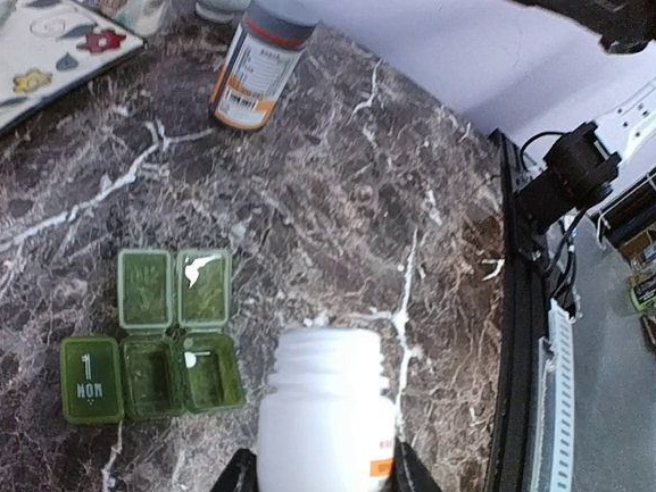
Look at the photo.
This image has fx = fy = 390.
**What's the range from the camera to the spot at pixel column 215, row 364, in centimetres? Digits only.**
19.8

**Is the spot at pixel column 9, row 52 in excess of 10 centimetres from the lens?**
Yes.

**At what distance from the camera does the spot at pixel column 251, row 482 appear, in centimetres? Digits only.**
7.5

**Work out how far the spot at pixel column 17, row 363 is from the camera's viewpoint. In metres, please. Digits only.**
0.145

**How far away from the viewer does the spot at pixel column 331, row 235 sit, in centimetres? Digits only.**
29.4

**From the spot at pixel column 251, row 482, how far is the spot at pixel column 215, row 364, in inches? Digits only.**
5.2

